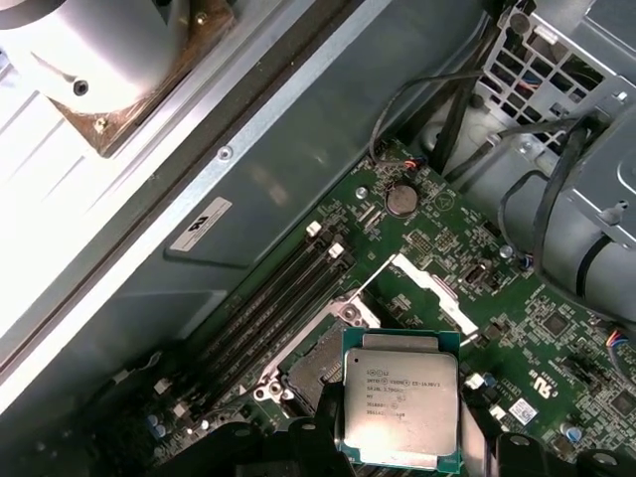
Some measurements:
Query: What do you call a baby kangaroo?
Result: A joey
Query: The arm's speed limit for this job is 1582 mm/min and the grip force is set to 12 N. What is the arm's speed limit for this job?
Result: 1582 mm/min
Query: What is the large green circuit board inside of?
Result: A grey metal computer case
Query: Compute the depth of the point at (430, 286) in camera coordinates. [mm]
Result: 255 millimeters
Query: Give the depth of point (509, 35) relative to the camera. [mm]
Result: 205 millimeters
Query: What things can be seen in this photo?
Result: A processor, black gripper fingers, a green circuit board, memory slots, a coin battery, cables, a metal case
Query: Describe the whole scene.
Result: A black gripper holds a square processor with a silver metal top above the open socket of a green circuit board. The board sits inside a grey metal computer case, with memory slots beside the socket and dark cables on the right. Part of a shiny round metal object on a brown base is in the top left corner.
